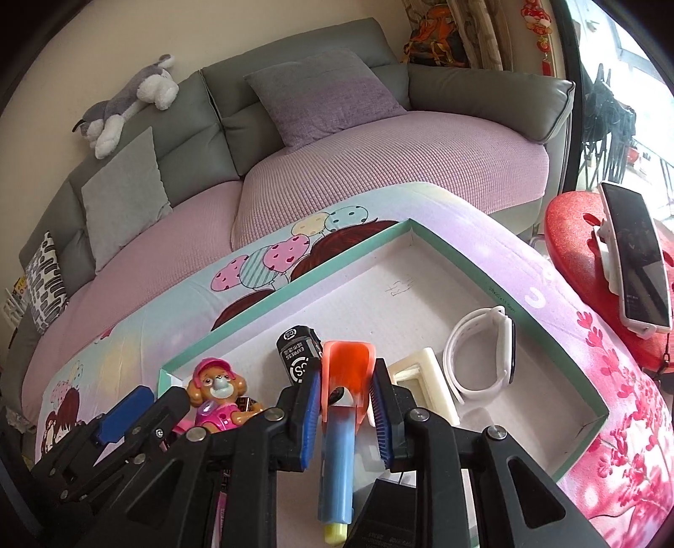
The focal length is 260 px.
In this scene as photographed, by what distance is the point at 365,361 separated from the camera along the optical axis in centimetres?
10.9

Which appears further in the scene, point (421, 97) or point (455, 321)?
point (421, 97)

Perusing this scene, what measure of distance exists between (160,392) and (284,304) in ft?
0.500

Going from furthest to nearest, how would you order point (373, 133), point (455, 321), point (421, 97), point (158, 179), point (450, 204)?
point (421, 97) > point (158, 179) > point (373, 133) > point (450, 204) > point (455, 321)

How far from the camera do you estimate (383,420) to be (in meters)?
0.074

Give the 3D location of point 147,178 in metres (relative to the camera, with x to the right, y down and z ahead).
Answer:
(-0.647, -0.399, 0.615)

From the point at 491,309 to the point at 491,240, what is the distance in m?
0.119

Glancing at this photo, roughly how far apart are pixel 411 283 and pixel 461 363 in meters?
0.082

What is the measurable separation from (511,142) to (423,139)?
22.9 cm

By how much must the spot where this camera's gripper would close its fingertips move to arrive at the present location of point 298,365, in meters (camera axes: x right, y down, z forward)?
(-0.032, 0.011, 0.048)

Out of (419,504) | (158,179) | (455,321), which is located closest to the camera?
(419,504)

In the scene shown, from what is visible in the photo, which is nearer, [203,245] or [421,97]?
[203,245]

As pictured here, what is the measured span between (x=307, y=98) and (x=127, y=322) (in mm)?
738

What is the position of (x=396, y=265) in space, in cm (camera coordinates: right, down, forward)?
(5.1, -3.0, 23.4)

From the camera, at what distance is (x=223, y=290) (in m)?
0.299

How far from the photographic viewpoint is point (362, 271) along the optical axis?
9.42 inches

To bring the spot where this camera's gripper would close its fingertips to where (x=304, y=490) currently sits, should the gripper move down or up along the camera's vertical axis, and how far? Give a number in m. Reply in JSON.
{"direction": "down", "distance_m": 0.091}

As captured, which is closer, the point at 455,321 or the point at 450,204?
the point at 455,321

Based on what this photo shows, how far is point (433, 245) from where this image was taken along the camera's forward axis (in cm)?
21.2

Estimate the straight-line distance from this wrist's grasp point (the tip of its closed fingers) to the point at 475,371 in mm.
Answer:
93

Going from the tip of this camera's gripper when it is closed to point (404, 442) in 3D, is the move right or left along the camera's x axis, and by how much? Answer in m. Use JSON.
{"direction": "right", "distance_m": 0.017}

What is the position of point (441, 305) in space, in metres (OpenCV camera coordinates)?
(0.079, 0.006, 0.194)

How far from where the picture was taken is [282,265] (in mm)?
293

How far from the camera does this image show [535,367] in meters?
0.136

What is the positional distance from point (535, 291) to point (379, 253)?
147 mm

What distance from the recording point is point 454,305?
0.623ft

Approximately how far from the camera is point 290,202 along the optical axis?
43.0 cm
